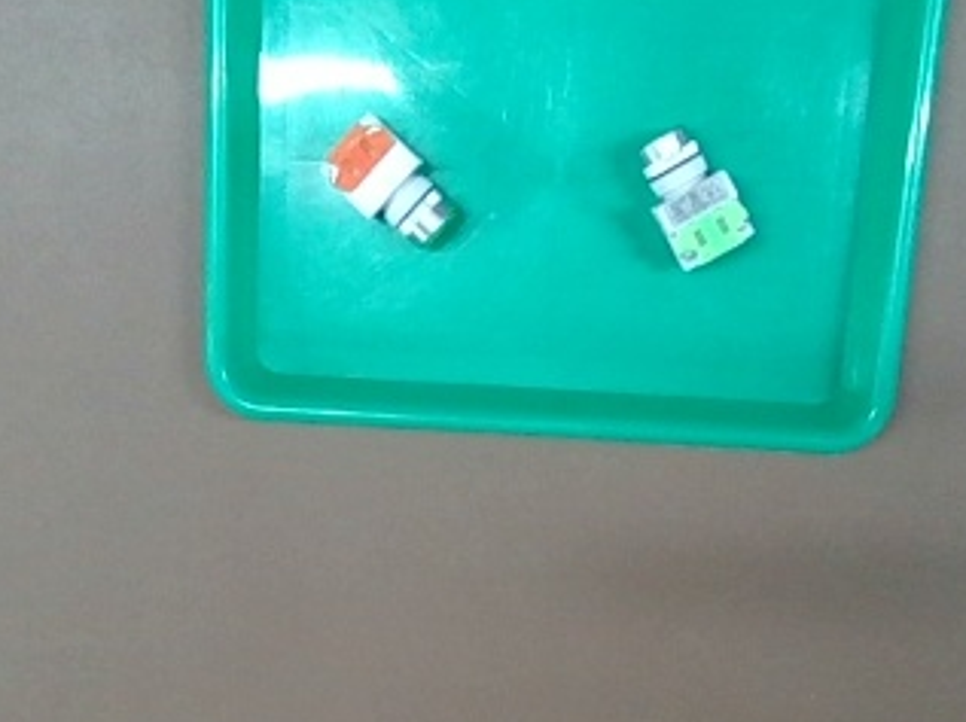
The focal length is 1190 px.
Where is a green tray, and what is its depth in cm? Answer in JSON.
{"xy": [562, 394], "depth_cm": 59.8}
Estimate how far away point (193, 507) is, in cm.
62.1
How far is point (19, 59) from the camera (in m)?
0.570
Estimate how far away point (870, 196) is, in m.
0.569
